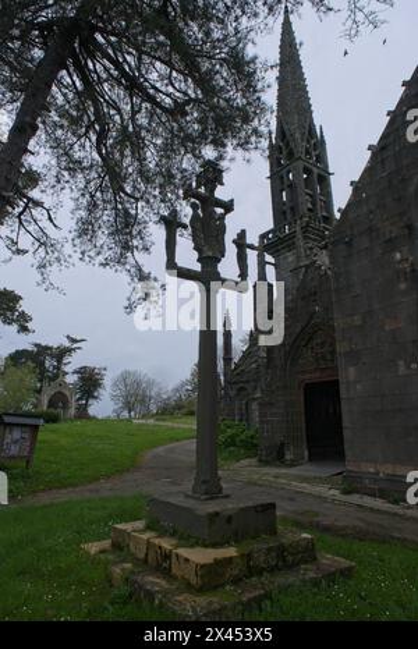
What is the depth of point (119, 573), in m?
4.676
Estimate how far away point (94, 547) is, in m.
5.695
